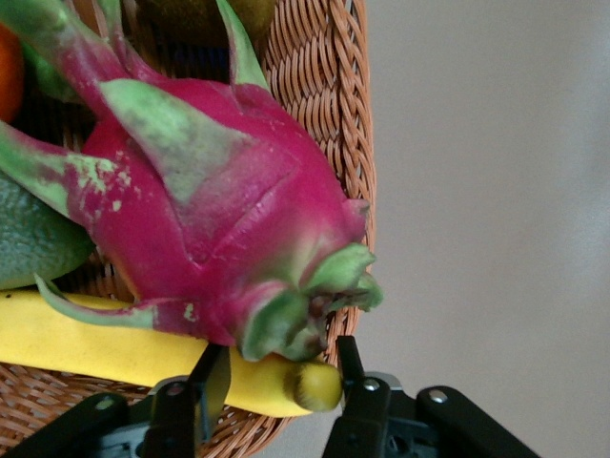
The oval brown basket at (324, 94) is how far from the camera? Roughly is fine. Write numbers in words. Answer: Eighteen centimetres.
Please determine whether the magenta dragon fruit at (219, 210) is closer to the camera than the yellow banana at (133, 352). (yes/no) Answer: Yes.
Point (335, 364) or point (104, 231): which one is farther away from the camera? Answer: Point (335, 364).
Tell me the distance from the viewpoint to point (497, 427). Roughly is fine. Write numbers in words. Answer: Ten centimetres.
